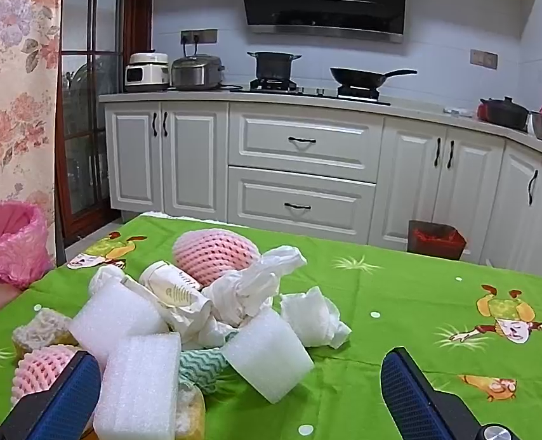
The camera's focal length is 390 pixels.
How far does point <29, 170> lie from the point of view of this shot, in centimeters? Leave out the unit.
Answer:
76.4
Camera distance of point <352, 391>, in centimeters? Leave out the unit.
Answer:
33.0
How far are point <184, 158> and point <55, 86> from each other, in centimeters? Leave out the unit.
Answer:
123.3
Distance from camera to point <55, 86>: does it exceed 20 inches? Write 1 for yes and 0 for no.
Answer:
1
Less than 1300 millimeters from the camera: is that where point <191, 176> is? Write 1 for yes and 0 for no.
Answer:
0
